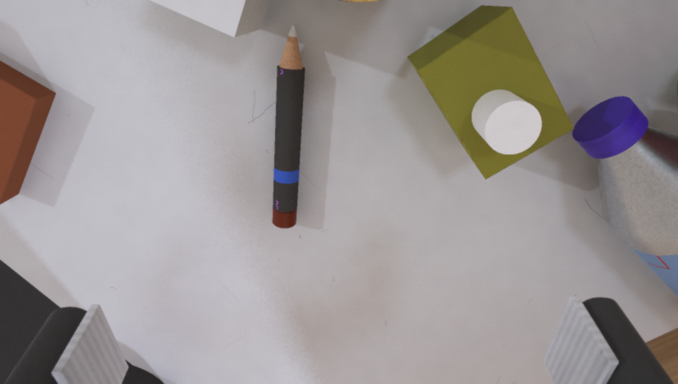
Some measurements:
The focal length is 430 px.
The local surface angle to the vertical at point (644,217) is 41°.
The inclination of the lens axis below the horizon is 66°.
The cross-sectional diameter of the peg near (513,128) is 2.3cm.
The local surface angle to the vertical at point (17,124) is 90°.
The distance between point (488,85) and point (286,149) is 11.3cm.
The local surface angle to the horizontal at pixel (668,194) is 29°.
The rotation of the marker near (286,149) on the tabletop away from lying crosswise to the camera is 85°.
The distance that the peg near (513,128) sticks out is 2.4cm.
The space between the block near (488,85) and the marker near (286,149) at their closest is 5.6cm.
